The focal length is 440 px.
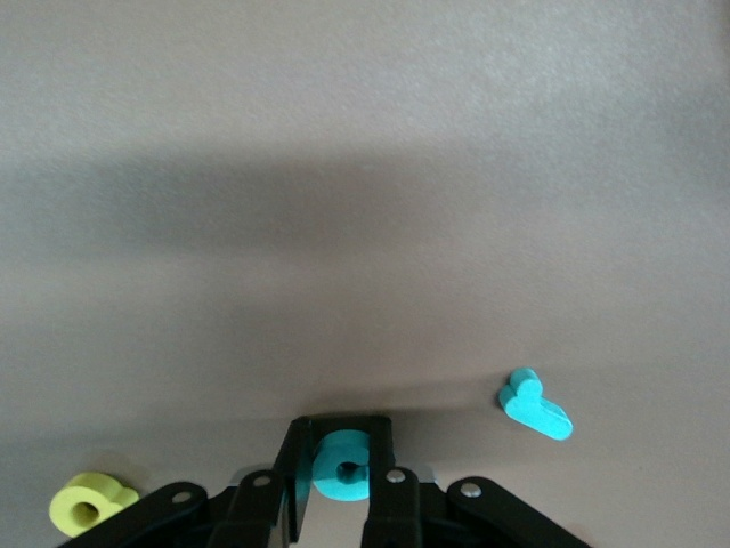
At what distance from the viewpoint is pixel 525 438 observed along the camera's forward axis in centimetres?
15.9

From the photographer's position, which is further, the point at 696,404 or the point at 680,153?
the point at 696,404

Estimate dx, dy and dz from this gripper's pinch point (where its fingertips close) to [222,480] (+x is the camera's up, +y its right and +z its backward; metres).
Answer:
(-0.013, -0.044, -0.001)

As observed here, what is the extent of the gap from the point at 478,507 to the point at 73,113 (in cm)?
15.5

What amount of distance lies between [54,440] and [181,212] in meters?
0.102

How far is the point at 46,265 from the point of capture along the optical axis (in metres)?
0.143

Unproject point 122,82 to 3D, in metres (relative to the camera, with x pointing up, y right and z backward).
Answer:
(0.057, -0.071, -0.127)

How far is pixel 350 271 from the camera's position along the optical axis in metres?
0.142

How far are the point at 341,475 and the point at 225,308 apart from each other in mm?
72

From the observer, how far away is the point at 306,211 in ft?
0.448

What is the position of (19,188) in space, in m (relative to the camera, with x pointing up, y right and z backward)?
(0.028, -0.108, -0.136)

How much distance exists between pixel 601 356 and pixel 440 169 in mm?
85

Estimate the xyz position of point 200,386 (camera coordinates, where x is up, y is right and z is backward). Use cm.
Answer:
(-3.8, -5.9, -15.4)

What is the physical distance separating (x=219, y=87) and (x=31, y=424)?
0.454 feet

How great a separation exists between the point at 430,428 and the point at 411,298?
50 mm

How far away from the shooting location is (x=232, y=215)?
137mm

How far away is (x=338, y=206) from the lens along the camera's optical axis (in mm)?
136

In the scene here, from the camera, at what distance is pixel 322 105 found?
0.128 m

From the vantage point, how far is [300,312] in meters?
0.146

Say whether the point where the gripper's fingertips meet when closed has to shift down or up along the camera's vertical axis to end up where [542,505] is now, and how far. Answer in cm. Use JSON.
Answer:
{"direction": "down", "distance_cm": 2.4}

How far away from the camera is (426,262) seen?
14.1 centimetres

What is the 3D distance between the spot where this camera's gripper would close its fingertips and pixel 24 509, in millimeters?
126

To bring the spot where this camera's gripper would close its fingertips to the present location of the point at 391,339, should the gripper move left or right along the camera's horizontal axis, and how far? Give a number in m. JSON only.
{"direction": "right", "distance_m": 0.018}

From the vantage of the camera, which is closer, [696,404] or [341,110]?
[341,110]

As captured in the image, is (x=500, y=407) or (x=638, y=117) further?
(x=500, y=407)
